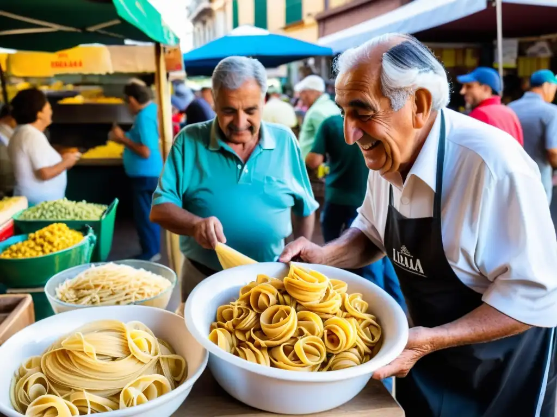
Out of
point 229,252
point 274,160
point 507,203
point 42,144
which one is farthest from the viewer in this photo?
point 42,144

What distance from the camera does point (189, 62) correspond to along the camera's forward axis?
5910 millimetres

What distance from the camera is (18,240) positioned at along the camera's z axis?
2.58 meters

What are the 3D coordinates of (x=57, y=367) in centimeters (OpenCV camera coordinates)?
(-53, 39, 110)

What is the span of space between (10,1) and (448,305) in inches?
149

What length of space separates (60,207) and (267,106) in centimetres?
439

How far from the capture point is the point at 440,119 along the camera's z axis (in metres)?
1.44

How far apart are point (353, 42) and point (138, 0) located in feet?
17.4

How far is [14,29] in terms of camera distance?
4.37m

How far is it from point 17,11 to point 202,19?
34096 millimetres

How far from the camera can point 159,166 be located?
5262 millimetres

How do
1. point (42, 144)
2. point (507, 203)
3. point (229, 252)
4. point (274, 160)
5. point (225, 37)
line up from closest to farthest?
point (507, 203) < point (229, 252) < point (274, 160) < point (42, 144) < point (225, 37)

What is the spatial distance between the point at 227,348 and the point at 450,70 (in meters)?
8.90

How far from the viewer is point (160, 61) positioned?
3.71 m

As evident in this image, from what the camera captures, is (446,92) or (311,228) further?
(311,228)

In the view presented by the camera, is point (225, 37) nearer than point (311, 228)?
No

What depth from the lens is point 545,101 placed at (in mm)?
4805

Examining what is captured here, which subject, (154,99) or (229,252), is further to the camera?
(154,99)

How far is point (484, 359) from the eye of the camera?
1.47m

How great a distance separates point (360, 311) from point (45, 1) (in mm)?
3420

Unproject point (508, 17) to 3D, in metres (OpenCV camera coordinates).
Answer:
(3.05, -2.54, 6.03)

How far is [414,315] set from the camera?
167 centimetres

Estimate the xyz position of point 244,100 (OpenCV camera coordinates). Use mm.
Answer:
(-158, -503, 2117)
